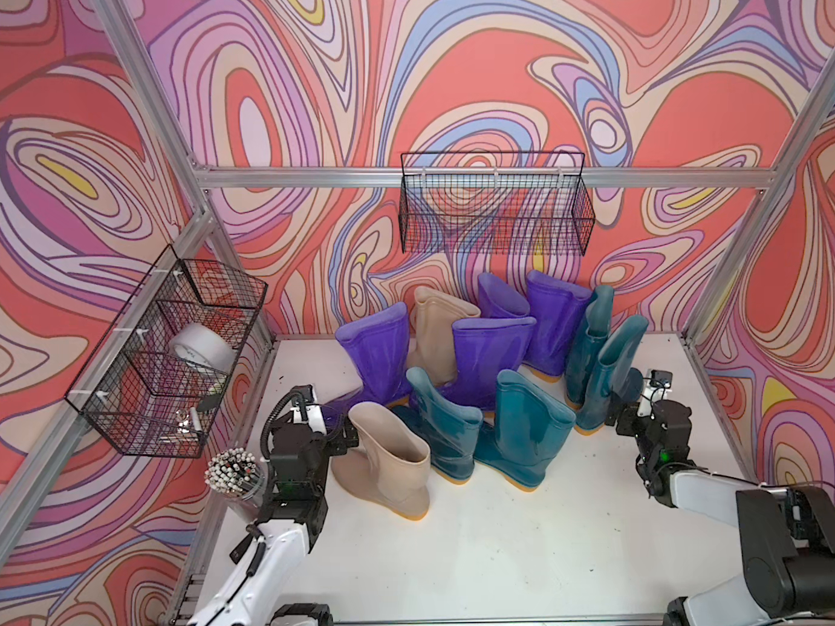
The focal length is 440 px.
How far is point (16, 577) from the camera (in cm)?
56.5
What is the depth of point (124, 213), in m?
0.745
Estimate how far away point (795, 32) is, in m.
0.748
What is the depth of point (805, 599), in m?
0.447
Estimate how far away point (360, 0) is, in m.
0.722
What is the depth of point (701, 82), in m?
0.802
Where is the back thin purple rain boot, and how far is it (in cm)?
(497, 297), 98.2 cm
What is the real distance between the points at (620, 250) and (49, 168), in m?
1.057
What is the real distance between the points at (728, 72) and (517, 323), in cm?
58.3
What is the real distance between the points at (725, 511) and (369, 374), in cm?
67.5
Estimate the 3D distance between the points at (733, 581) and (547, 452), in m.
0.347
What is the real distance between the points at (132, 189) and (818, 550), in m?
1.107
